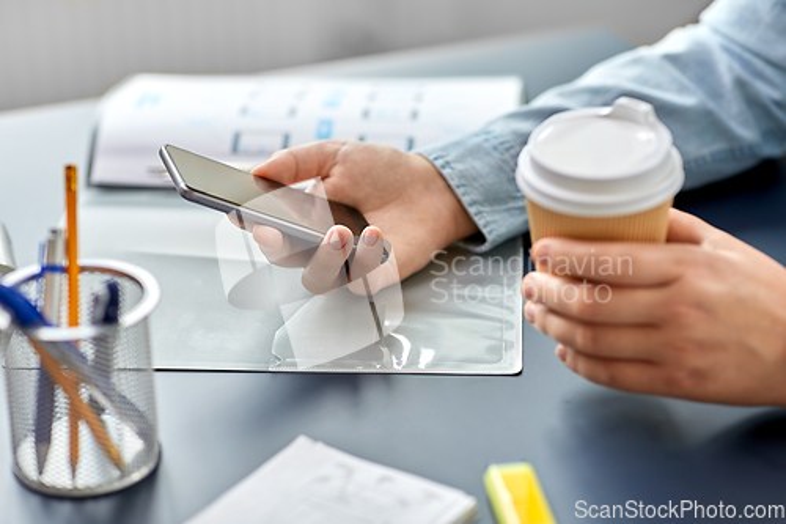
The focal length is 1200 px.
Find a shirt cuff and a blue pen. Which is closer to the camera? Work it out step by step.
Shirt cuff: at (483, 184), depth: about 85.3 cm
Blue pen: at (51, 315), depth: about 58.9 cm
Depths: 58.9 < 85.3
Closer: blue pen
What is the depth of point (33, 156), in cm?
100.8
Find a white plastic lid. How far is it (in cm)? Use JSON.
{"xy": [601, 161], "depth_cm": 56.6}
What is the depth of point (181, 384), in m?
0.691
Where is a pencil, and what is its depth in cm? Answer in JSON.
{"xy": [73, 288], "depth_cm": 59.6}
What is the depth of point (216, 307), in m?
0.766
